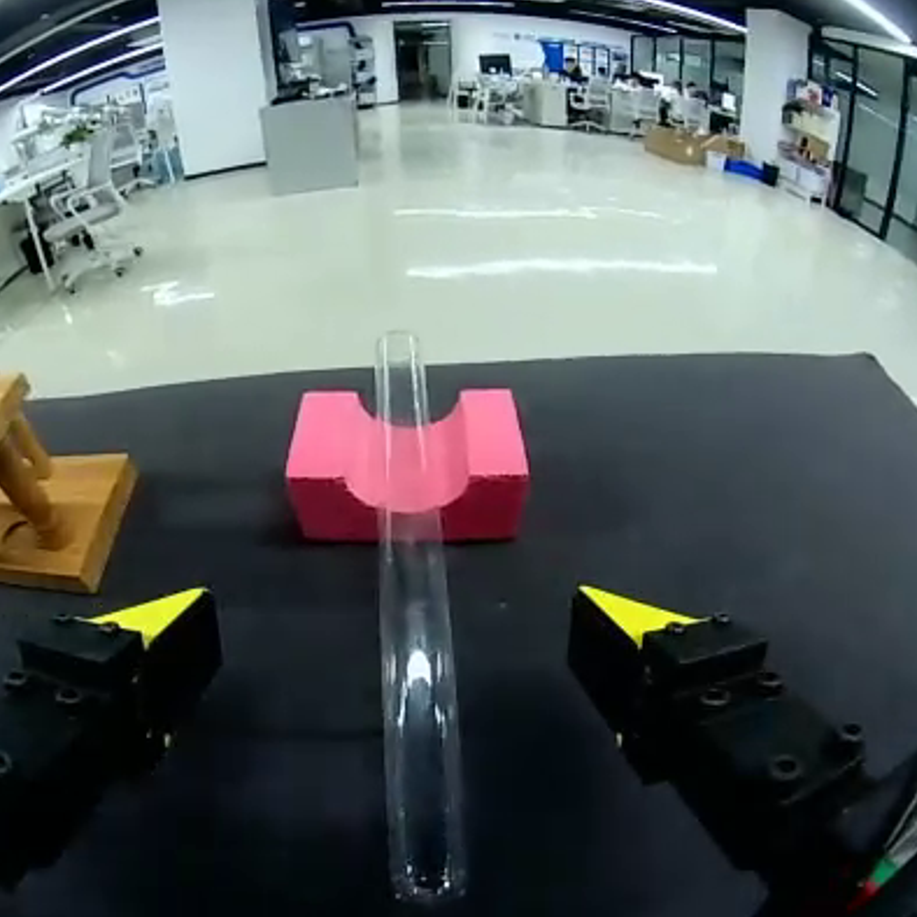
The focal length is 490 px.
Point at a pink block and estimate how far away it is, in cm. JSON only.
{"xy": [475, 480], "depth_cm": 15.7}
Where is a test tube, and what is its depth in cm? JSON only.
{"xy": [420, 683], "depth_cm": 13.4}
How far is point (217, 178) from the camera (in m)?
4.14
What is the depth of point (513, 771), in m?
0.11
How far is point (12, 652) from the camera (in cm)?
13.0
